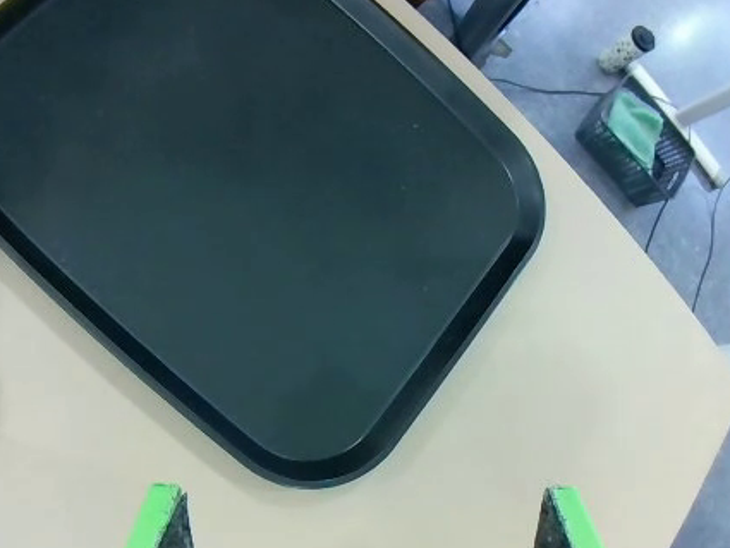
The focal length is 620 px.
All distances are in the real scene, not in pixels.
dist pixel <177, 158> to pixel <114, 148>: 1.5 in.
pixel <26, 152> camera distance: 12.1 in.
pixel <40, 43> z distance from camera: 12.6 in.
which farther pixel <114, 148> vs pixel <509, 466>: Pixel <509, 466>.
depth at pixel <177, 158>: 13.2 in.
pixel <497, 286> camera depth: 15.0 in.
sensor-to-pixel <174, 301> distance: 12.6 in.
